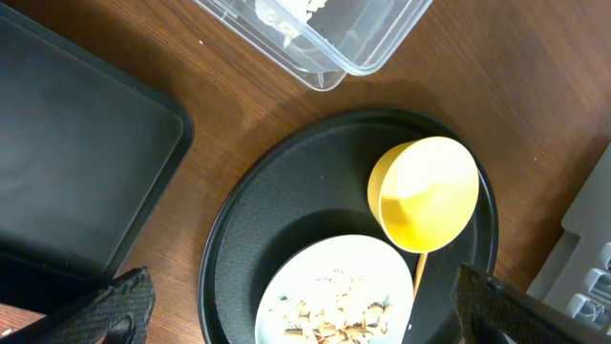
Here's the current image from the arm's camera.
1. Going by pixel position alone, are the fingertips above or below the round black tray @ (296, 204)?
The fingertips appear below the round black tray @ (296, 204) in the photo.
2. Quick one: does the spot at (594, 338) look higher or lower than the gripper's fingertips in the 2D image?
The spot at (594, 338) is lower in the 2D image.
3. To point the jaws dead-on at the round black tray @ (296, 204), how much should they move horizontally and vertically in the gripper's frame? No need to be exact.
You'd move 1 cm to the left and 10 cm down.
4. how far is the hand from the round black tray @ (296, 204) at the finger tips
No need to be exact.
Around 22 cm, I'd say.
